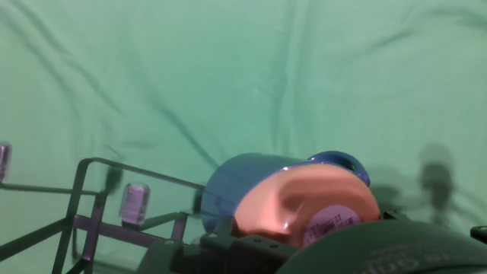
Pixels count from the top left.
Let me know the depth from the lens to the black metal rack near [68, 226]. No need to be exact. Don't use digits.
Thirty-two centimetres
